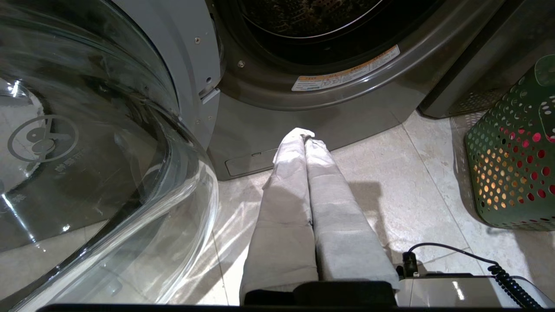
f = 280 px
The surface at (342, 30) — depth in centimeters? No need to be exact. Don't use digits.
Sixty-two centimetres

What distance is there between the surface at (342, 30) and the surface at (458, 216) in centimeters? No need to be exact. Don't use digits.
Sixty-three centimetres

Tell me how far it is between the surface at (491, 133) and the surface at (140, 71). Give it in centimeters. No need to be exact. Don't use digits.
Eighty-nine centimetres

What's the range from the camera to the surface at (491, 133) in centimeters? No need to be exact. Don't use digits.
Seventy-eight centimetres

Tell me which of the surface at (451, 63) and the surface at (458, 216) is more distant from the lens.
The surface at (458, 216)

